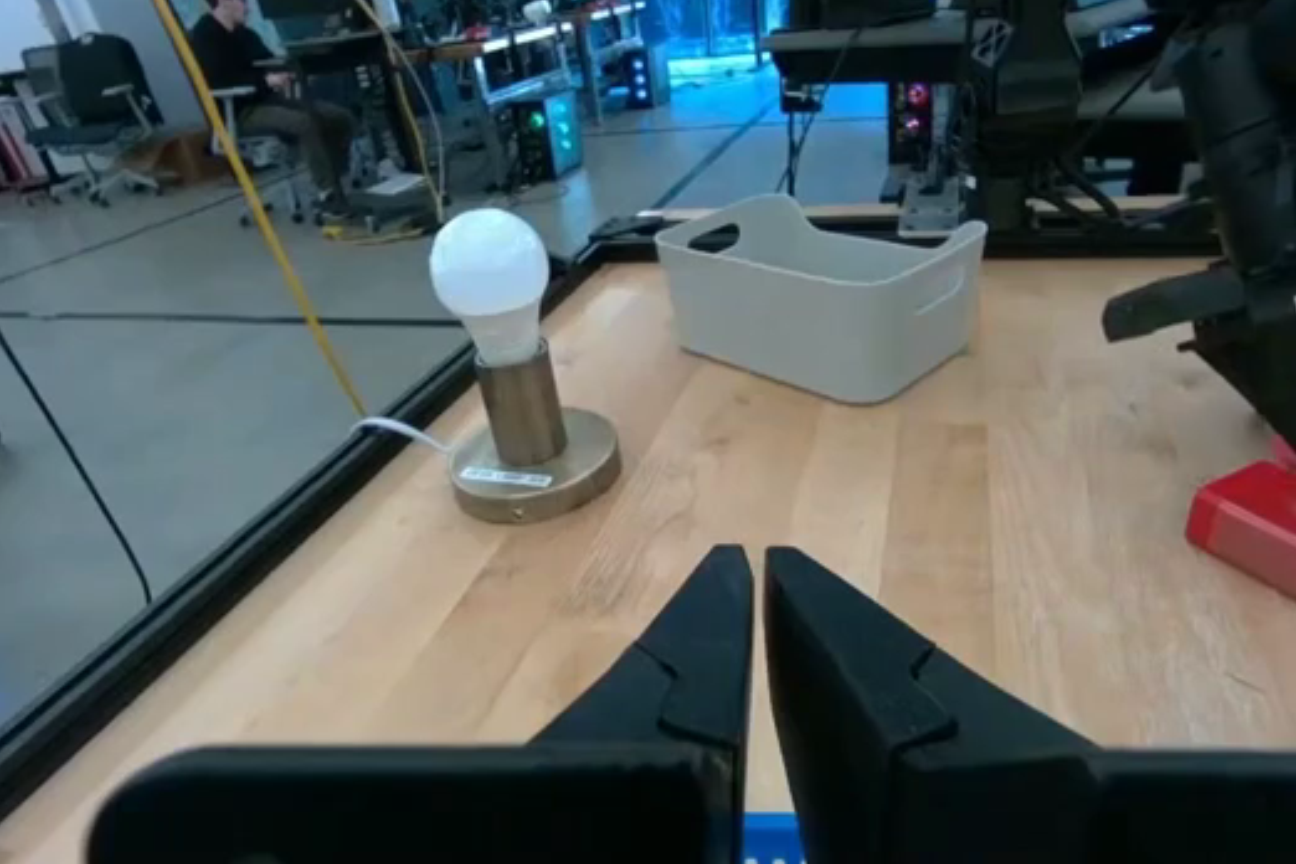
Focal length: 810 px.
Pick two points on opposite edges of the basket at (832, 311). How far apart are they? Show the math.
Physical size ≈ 20.8 cm
Opposite edges: (666, 279), (971, 320)
Size in pixels = √((971 − 666)² + (320 − 279)²) = 308 px
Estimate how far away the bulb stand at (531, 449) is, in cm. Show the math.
Physical size ≈ 8.3 cm
Opposite edges: (509, 365), (549, 517)
Size in pixels = √((549 − 509)² + (517 − 365)²) = 157 px
Distance = focal length × physical size ÷ size in pixels = 810 × 8.3 ÷ 157 = 42.8 cm
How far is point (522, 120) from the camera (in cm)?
430.0
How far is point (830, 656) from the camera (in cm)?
7.4
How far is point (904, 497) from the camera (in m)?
0.416
